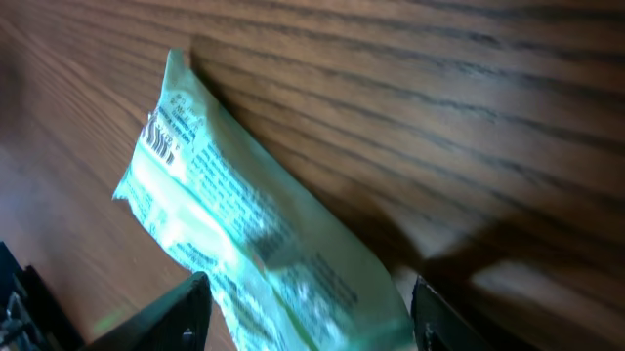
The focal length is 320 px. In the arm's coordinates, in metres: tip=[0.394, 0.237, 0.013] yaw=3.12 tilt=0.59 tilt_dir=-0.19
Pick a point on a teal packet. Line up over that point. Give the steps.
Teal packet: pixel (307, 296)
Where the gripper would land: (309, 290)
Error right in the picture ~ 0.002 m
Error up in the picture ~ 0.000 m
Picture right, in the arm's axes = (cos(yaw), sin(yaw)) = (cos(3.12), sin(3.12)) = (-1.000, 0.022)
Picture up, in the arm's axes = (-sin(yaw), cos(yaw)) = (-0.022, -1.000)
Move = error right * picture right + error up * picture up = 0.002 * (-1.000, 0.022) + 0.000 * (-0.022, -1.000) = (-0.002, 0.000) m
Target = tip + move = (0.394, 0.237) + (-0.002, 0.000) = (0.392, 0.237) m
Distance to move = sqrt((-0.002)**2 + 0.000**2) = 0.002 m
Lined up before the move (within 0.02 m)? 0.002 < 0.02, so yes
